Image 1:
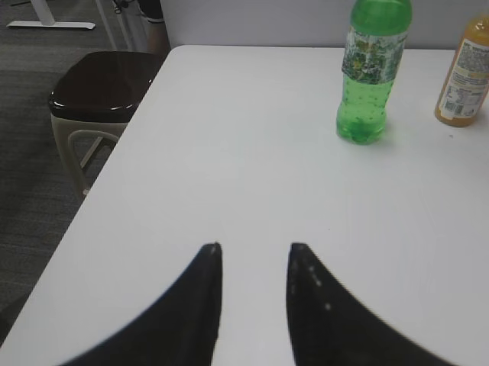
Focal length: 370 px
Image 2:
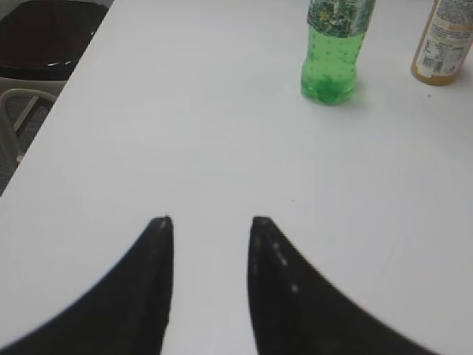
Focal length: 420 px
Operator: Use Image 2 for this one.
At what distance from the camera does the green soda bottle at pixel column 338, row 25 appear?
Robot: Roughly 15.8 inches.
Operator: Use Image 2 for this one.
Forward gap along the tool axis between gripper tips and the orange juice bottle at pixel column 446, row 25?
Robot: Roughly 13.8 inches.
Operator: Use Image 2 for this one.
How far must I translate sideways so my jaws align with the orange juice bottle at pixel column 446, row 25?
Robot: Right: 9.8 inches.
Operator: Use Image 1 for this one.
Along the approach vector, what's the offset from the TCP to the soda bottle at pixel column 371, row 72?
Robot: Roughly 12.3 inches.
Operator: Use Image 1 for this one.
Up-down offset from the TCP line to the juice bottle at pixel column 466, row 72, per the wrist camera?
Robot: Up: 1.1 inches.
